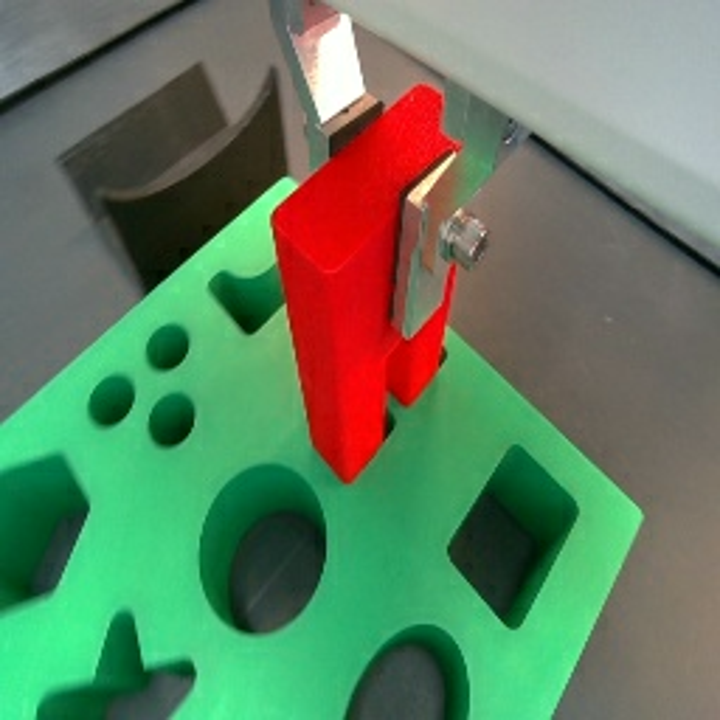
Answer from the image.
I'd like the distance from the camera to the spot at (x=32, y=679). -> 15.9 centimetres
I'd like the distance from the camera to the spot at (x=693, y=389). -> 26.4 centimetres
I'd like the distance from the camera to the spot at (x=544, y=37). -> 6.3 centimetres
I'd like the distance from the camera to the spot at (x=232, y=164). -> 27.7 centimetres
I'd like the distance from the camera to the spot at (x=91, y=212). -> 30.4 centimetres
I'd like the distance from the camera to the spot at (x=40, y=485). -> 20.4 centimetres
